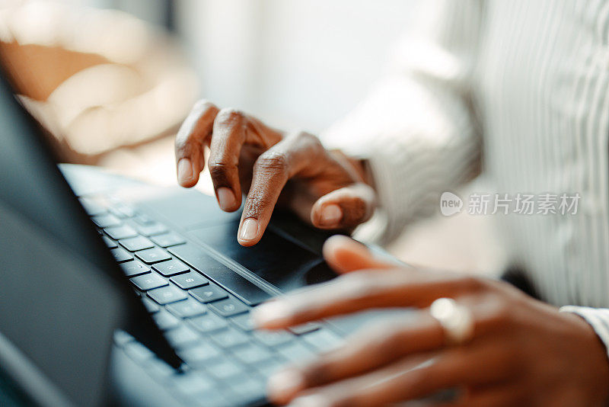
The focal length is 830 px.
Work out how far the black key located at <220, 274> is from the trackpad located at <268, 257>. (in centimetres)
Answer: 4.5 centimetres.
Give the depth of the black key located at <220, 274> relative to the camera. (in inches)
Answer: 20.7 inches.
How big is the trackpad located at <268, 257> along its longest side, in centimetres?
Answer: 10.2 centimetres.
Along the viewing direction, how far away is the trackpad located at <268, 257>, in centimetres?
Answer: 56.0 centimetres.
